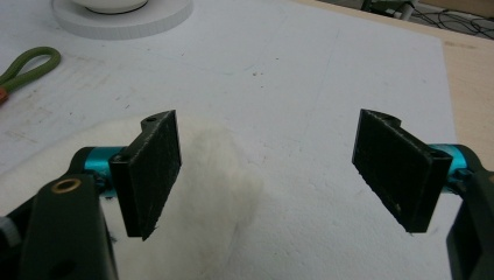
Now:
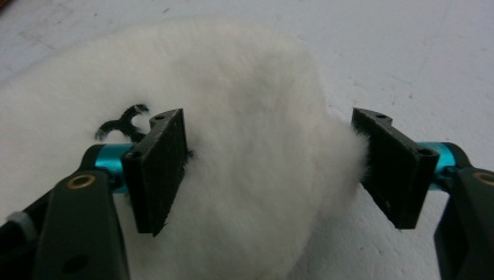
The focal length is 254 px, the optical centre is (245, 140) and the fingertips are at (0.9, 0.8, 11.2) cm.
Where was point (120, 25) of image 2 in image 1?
[91, 120]
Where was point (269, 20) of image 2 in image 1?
[203, 108]
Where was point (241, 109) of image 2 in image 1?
[185, 166]
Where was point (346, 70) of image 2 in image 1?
[258, 137]
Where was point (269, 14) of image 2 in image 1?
[203, 104]
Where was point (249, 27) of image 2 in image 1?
[190, 114]
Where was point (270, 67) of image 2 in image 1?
[204, 137]
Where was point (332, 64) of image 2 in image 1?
[248, 134]
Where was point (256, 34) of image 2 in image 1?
[195, 118]
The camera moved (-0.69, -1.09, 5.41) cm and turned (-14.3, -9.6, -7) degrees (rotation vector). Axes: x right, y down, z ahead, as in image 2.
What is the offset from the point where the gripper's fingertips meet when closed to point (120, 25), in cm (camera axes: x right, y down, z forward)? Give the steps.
Match in image 1: (91, 120)
Lens distortion: small
Without the rotation = (91, 120) rotated by (14.3, 9.6, 7) degrees = (145, 42)
Shift in x = 145 - 120 = 25 px
Pixels from centre = 145 - 245 = -100 px
Depth = (focal length · move right - pixels from centre · move ahead) / shift = (254 · (-0.69) - (-100) · 5.41) / 25 = (-175.26 - (-541)) / 25 = 365.74 / 25 = 14.6 cm
Right of the camera = (x - centre x) · depth / focal length = (120 - 245) · 14.6 / 254 = -7.2 cm
Down from the camera = (y - centre y) · depth / focal length = (25 - 140) · 14.6 / 254 = -6.6 cm
From the fingertips = (right, down, depth) - fingertips = (-7.2, -6.6, 14.6) - (0.9, 0.8, 11.2) = (-8.1, -7.4, 3.4) cm
Between the fingers? no
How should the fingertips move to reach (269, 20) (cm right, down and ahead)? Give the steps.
Match in image 1: (203, 108)
Lens distortion: small
Without the rotation = (203, 108) rotated by (14.3, 9.6, 7) degrees = (253, 38)
Shift in y = 38 - 20 = 18 px
Pixels from centre = 38 - 140 = -102 px
Depth = (focal length · move down - pixels from centre · move ahead) / shift = (254 · (-1.09) - (-102) · 5.41) / 18 = (-276.86 - (-551.82)) / 18 = 274.96 / 18 = 15.3 cm
Right of the camera = (x - centre x) · depth / focal length = (269 - 245) · 15.3 / 254 = 1.4 cm
Down from the camera = (y - centre y) · depth / focal length = (20 - 140) · 15.3 / 254 = -7.2 cm
From the fingertips = (right, down, depth) - fingertips = (1.4, -7.2, 15.3) - (0.9, 0.8, 11.2) = (0.5, -8.0, 4.1) cm
Between the fingers? no
